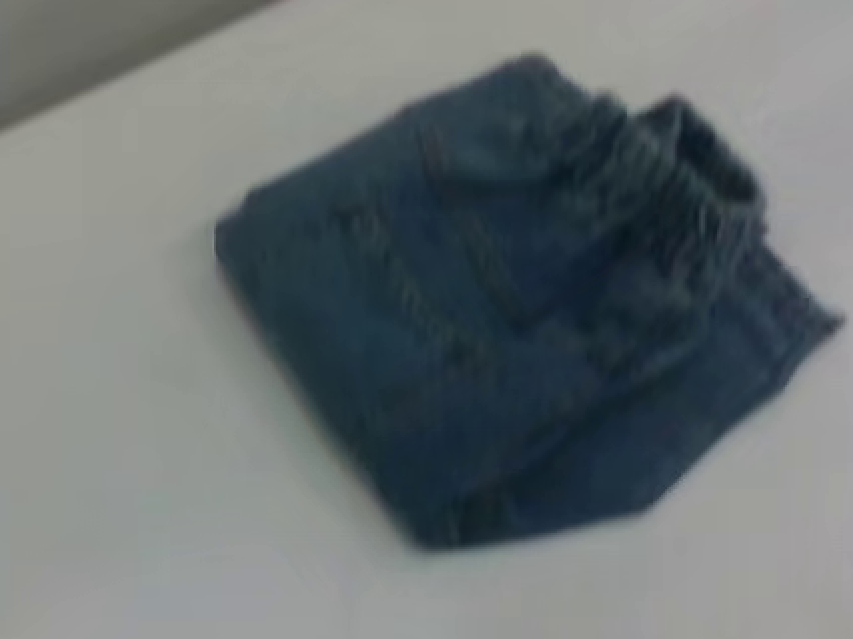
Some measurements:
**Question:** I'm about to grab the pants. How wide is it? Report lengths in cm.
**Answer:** 25cm

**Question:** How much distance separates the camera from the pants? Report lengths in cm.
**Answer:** 62cm

